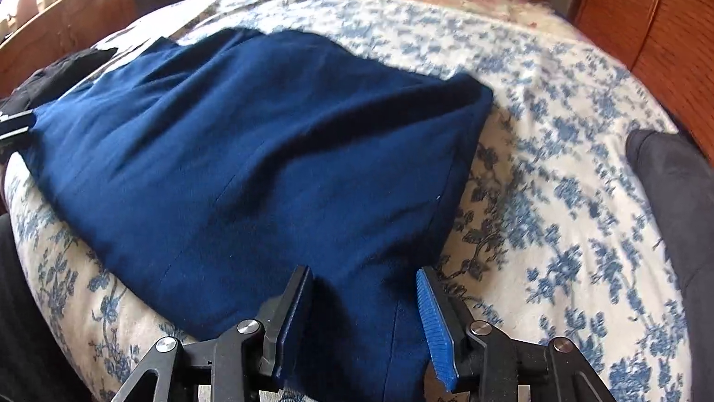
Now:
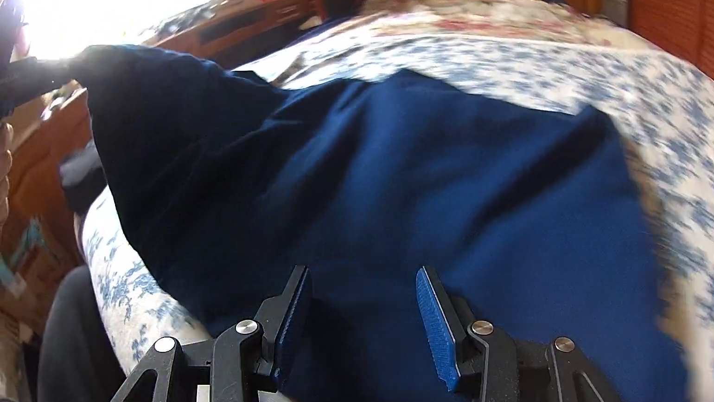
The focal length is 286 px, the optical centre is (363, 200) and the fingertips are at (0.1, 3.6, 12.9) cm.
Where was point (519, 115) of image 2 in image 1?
[373, 71]
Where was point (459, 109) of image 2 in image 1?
[311, 63]
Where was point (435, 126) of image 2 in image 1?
[277, 80]
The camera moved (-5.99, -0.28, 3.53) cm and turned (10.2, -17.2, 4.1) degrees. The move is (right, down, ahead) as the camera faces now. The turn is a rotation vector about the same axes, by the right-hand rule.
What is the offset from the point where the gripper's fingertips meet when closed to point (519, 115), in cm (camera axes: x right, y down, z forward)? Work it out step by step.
Match in image 1: (373, 71)
Lens distortion: too large to triangulate
Depth: about 18.4 cm
Right of the camera: about 11.6 cm
Down from the camera: about -6.3 cm
Offset = (right, down, depth) - fingertips = (11.6, -6.3, 18.4) - (0.1, 3.6, 12.9) = (11.5, -9.9, 5.5) cm
Would closing now pinch that exact spot? no
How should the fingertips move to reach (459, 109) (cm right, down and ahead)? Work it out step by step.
Match in image 1: (311, 63)
Lens distortion: too large to triangulate
Depth: about 19.3 cm
Right of the camera: about 7.0 cm
Down from the camera: about -6.6 cm
Offset = (right, down, depth) - fingertips = (7.0, -6.6, 19.3) - (0.1, 3.6, 12.9) = (6.9, -10.2, 6.4) cm
Would closing now pinch that exact spot? no
